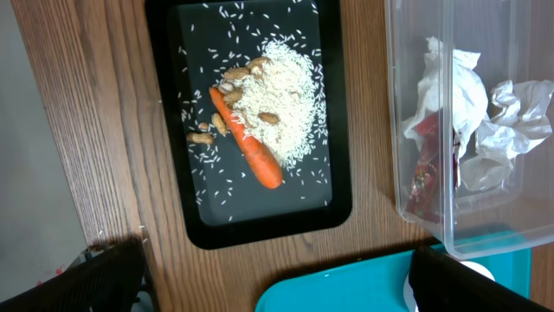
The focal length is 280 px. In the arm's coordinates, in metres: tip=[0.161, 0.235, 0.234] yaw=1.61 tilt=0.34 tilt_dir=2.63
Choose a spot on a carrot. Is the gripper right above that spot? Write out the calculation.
Carrot: pixel (264, 165)
Spot straight below the gripper: (239, 152)
Error right in the picture ≈ 0.026 m
Error up in the picture ≈ -0.013 m
Picture right, in the arm's axes = (cos(yaw), sin(yaw)) = (cos(1.61), sin(1.61)) = (-0.039, 0.999)
Picture up, in the arm's axes = (-sin(yaw), cos(yaw)) = (-0.999, -0.039)
Move = error right * picture right + error up * picture up = 0.026 * (-0.039, 0.999) + (-0.013) * (-0.999, -0.039) = (0.012, 0.026) m
New position = tip + move = (0.161, 0.235) + (0.012, 0.026) = (0.173, 0.261) m
Length of the move = sqrt(0.012^2 + 0.026^2) = 0.029 m
Lined up (within 0.02 m)? 0.029 >= 0.02, so no
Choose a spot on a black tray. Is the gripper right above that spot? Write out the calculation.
Black tray: pixel (308, 206)
Spot straight below the gripper: (239, 152)
Error right in the picture ≈ 0.085 m
Error up in the picture ≈ -0.071 m
Picture right, in the arm's axes = (cos(yaw), sin(yaw)) = (cos(1.61), sin(1.61)) = (-0.039, 0.999)
Picture up, in the arm's axes = (-sin(yaw), cos(yaw)) = (-0.999, -0.039)
Move = error right * picture right + error up * picture up = 0.085 * (-0.039, 0.999) + (-0.071) * (-0.999, -0.039) = (0.068, 0.088) m
New position = tip + move = (0.161, 0.235) + (0.068, 0.088) = (0.229, 0.323) m
Length of the move = sqrt(0.068^2 + 0.088^2) = 0.111 m
Lined up (within 0.02 m)? 0.111 >= 0.02, so no
